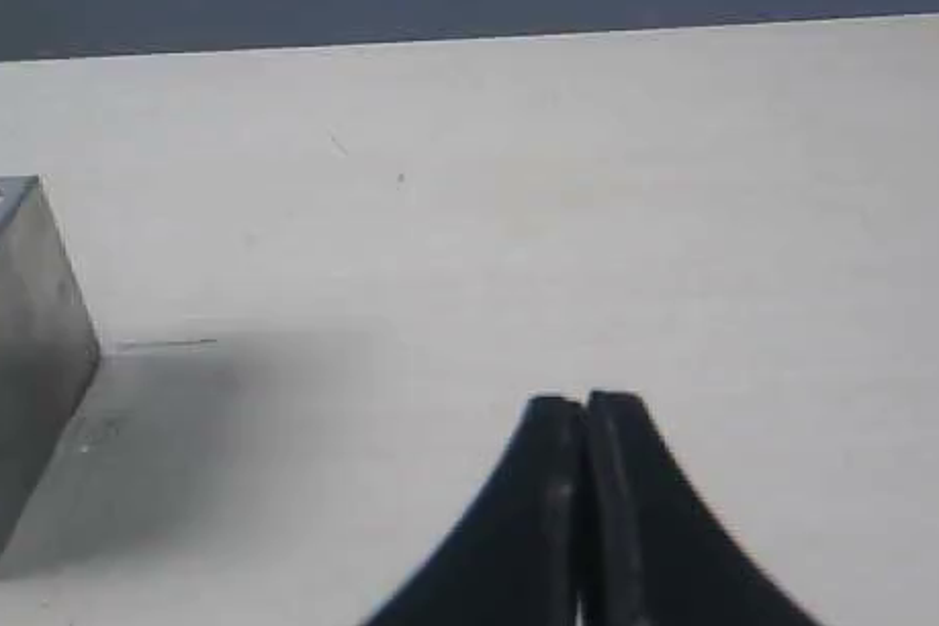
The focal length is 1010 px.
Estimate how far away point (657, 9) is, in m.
0.934
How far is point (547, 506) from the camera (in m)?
0.089
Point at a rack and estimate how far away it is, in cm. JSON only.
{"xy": [1, 363], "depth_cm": 33.7}
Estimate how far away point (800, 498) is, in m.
0.343
